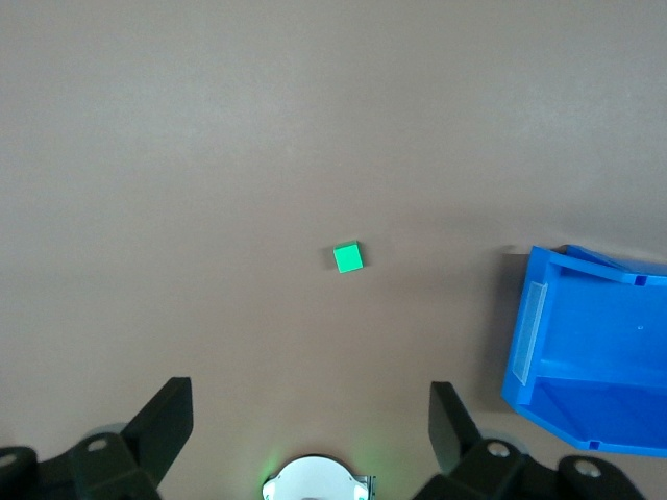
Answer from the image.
lateral correction for the green cube: right
the green cube depth: 0.59 m
Vertical fingertip aim correction toward the green cube (wrist cam): up
